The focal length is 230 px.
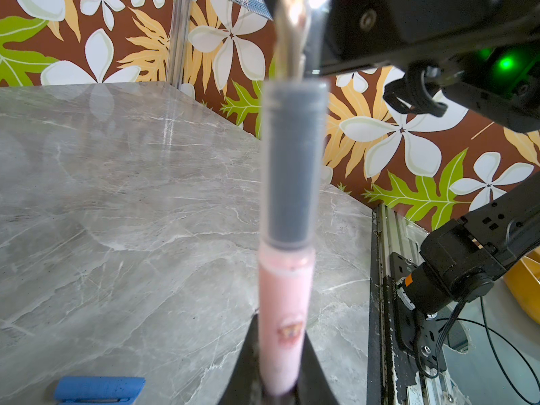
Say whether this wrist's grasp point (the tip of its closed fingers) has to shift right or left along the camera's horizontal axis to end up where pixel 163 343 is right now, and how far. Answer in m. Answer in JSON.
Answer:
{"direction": "left", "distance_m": 0.104}

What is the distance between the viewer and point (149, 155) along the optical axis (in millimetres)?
418

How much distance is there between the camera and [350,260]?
0.421m

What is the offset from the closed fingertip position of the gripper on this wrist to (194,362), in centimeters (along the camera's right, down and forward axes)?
(-7.4, 9.4, 12.8)

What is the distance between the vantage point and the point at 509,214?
0.276 m

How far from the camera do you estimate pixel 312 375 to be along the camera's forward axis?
0.065m

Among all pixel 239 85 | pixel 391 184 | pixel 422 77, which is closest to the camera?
pixel 422 77

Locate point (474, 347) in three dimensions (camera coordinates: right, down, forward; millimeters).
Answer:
(343, 227, 374)

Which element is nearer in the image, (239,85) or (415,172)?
(415,172)

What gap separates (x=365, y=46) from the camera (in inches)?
3.08

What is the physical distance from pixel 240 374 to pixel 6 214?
0.337 meters

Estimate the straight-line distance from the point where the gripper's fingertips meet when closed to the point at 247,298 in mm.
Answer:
207

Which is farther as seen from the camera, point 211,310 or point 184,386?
point 211,310

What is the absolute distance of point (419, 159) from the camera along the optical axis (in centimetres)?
56.2

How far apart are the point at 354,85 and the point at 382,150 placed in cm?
16.9

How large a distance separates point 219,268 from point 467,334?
44.3 centimetres

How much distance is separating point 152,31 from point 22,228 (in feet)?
1.848

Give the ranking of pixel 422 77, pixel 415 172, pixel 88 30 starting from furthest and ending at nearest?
pixel 415 172, pixel 88 30, pixel 422 77

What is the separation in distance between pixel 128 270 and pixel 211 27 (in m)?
0.641

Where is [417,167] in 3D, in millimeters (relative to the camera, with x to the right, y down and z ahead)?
(377, -83, 571)

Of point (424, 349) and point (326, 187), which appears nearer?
point (424, 349)

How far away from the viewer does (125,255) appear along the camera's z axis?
0.888ft

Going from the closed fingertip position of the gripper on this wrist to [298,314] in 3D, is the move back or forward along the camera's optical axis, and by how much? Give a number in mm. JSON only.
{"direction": "back", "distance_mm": 44}

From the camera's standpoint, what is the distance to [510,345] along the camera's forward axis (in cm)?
41.2

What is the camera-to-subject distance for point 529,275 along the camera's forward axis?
1.660 feet

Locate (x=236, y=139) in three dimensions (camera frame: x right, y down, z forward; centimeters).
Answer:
(-8.7, -15.5, 59.7)

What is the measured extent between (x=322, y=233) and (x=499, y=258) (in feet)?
0.814
